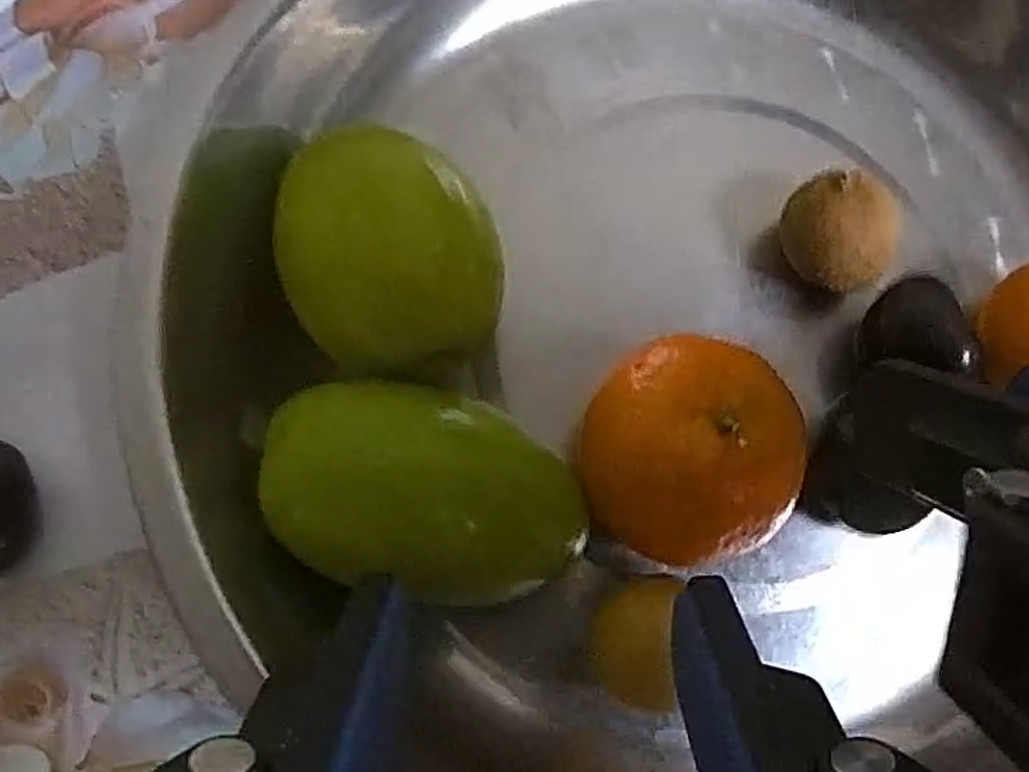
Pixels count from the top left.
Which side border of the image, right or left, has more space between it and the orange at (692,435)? Left
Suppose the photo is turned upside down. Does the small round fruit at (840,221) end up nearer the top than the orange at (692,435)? No
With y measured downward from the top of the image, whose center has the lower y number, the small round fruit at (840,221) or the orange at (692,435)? The small round fruit
